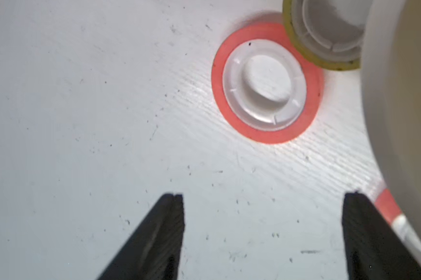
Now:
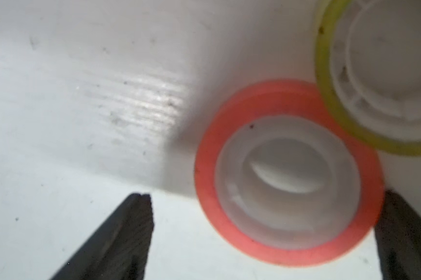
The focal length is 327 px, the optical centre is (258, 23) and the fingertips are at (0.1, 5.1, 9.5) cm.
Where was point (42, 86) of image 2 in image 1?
[138, 1]
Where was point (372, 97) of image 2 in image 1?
[316, 35]
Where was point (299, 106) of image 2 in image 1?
[277, 36]
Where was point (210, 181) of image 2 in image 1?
[219, 75]
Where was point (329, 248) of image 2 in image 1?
[281, 133]
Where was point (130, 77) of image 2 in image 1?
[187, 4]
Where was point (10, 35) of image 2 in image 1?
out of view
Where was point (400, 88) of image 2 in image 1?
[334, 36]
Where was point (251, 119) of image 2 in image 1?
[249, 40]
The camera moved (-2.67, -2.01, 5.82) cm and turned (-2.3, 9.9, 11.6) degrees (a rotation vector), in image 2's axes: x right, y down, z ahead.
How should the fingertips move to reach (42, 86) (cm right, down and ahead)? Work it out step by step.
Match in image 1: (138, 1)
Lens distortion: small, but non-square pixels can throw off triangulation
Depth by eye: about 10.2 cm
Right of the camera = (x - centre x) * depth / focal length = (42 - 258) * 10.2 / 327 = -6.7 cm
Down from the camera = (y - centre y) * depth / focal length = (86 - 23) * 10.2 / 327 = 2.0 cm
From the fingertips = (right, down, depth) - fingertips = (-6.7, 2.0, 10.2) - (0.1, 5.1, 9.5) = (-6.8, -3.1, 0.7) cm
Between the fingers? no
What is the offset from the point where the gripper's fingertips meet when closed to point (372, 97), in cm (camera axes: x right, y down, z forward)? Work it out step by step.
Match in image 1: (316, 35)
Lens distortion: small
With the camera's turn undone = (316, 35) rotated by (2.3, -9.9, -11.6) degrees = (259, 16)
Shift in x = 259 - 372 = -113 px
Pixels from centre = 259 - 258 = 1 px
Depth = (focal length * move right - pixels from centre * move ahead) / shift = (327 * (-2.67) - 1 * 5.82) / (-113) = (-873.09 - 5.82) / (-113) = -878.91 / (-113) = 7.8 cm
Right of the camera = (x - centre x) * depth / focal length = (372 - 258) * 7.8 / 327 = 2.7 cm
Down from the camera = (y - centre y) * depth / focal length = (97 - 23) * 7.8 / 327 = 1.8 cm
From the fingertips = (right, down, depth) - fingertips = (2.7, 1.8, 7.8) - (0.1, 5.1, 9.5) = (2.6, -3.3, -1.7) cm
Between the fingers? no
